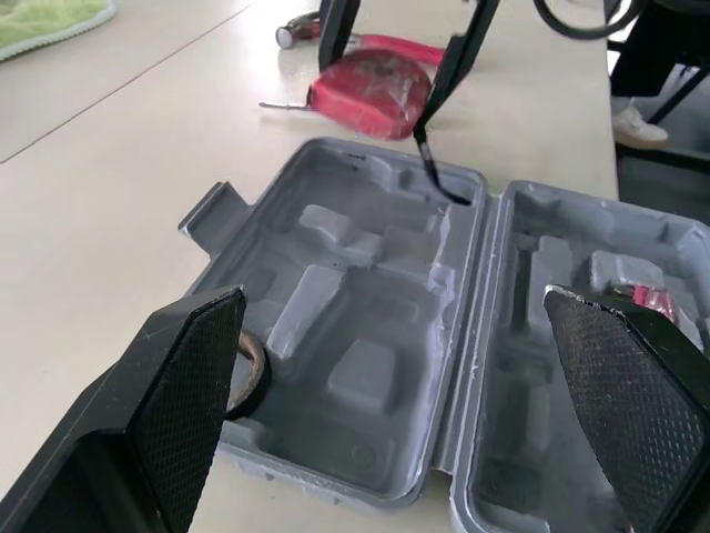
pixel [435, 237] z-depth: 9.6 in
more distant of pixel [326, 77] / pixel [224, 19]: pixel [224, 19]
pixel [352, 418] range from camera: 6.9 in
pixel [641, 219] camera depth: 9.6 in
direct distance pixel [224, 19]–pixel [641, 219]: 17.0 in
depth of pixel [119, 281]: 8.7 in
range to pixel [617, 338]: 2.9 in
